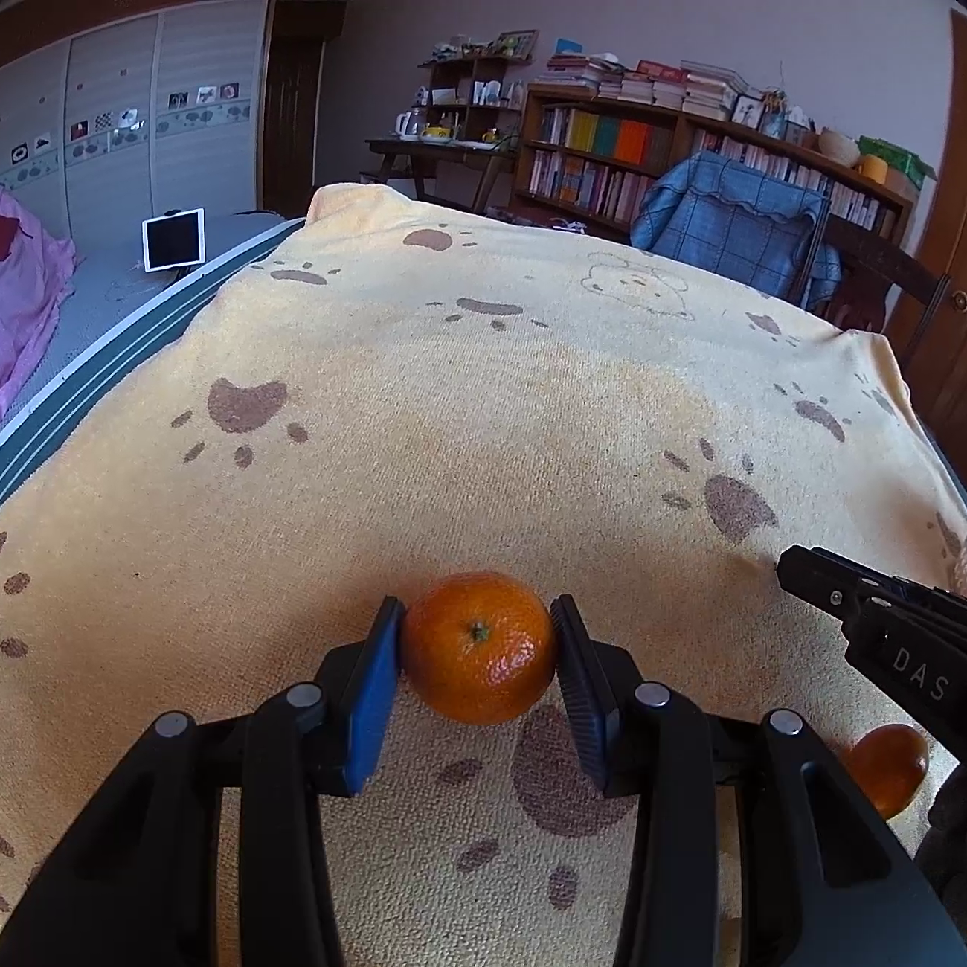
need distance the tangerine near (475,643) to the blue cloth near (719,216)
143cm or so.
Is the tangerine near (475,643) more than 8.6cm wide, edge to edge?
no
Depth to the blue cloth near (719,216), please.
It's roughly 102cm from the lens.
